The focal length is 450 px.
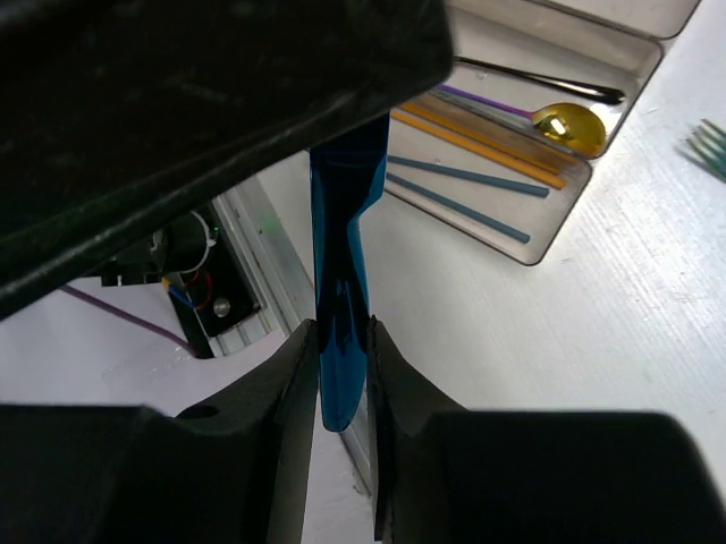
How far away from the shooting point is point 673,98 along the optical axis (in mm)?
315

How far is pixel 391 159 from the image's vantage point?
39.1 cm

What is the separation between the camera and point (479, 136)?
36.3cm

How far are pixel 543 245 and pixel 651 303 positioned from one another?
0.286 ft

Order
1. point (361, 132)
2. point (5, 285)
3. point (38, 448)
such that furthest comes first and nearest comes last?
point (361, 132), point (5, 285), point (38, 448)

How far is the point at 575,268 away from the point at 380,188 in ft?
0.913

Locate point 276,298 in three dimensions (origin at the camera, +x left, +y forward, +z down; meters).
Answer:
(0.089, 0.452, 0.020)

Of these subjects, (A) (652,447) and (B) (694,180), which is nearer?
(A) (652,447)

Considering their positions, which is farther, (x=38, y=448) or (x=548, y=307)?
(x=548, y=307)

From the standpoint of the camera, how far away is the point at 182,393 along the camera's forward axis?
0.493 metres

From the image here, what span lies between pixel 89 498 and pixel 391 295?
0.373 metres

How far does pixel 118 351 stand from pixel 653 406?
1.800ft

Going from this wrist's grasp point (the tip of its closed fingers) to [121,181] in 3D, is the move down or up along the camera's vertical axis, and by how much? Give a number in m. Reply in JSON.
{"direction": "up", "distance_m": 0.028}

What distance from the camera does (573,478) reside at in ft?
0.101

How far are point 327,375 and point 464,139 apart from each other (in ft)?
0.928

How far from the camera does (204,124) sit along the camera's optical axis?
53 millimetres

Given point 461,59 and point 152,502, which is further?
point 461,59

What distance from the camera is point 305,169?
1.398 feet

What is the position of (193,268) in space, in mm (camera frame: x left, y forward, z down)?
(172, 449, -11)

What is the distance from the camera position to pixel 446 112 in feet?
1.218

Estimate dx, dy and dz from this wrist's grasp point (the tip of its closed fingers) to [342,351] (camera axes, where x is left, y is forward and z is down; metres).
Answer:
(0.001, -0.006, 0.007)

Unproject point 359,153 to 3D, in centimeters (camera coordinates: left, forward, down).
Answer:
(0.1, 11.0, -3.1)

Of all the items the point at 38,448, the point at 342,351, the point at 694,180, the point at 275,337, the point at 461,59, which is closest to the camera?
the point at 38,448

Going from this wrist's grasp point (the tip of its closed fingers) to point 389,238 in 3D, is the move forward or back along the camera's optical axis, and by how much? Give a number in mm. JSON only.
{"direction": "forward", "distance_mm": 249}

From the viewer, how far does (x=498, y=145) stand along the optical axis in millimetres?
357

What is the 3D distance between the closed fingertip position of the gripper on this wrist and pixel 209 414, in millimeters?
81

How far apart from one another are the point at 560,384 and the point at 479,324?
0.257ft
